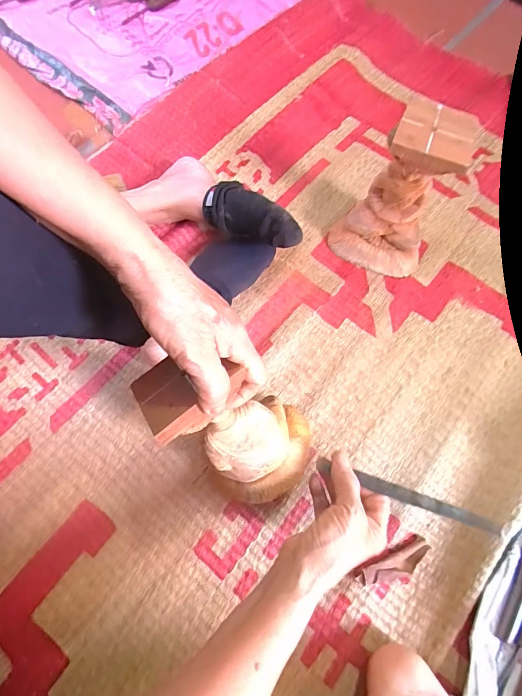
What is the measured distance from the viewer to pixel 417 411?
0.486 metres

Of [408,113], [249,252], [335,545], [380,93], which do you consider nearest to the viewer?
[335,545]

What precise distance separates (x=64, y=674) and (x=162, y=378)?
12.16 inches

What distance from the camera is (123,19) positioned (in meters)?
0.682

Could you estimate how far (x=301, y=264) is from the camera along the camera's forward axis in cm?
54.8

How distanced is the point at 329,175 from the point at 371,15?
350 mm

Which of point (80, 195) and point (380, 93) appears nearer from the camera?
point (80, 195)

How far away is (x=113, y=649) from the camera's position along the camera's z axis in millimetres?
392

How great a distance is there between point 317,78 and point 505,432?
584 mm

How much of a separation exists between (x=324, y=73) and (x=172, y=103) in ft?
0.810

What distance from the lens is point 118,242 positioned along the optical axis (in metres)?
0.239

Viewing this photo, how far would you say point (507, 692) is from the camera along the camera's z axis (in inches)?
15.18

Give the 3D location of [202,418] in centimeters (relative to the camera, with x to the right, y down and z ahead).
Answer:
(-4.2, 5.1, 29.7)

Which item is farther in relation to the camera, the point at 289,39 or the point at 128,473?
the point at 289,39

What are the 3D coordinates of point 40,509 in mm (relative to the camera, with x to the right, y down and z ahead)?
(-233, 171, 434)

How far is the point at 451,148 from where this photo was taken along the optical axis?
40.9 centimetres

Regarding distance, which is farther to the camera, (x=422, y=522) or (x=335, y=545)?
(x=422, y=522)

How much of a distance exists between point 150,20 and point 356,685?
0.961 metres

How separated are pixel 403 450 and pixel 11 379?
1.512 feet

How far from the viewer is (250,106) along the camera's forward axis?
63.4 cm

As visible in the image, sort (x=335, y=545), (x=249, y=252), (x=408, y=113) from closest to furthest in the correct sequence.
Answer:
(x=335, y=545) → (x=408, y=113) → (x=249, y=252)

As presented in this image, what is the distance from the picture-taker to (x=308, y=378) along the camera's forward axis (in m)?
0.499

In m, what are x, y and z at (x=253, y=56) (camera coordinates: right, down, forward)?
(-0.012, -0.468, 0.659)
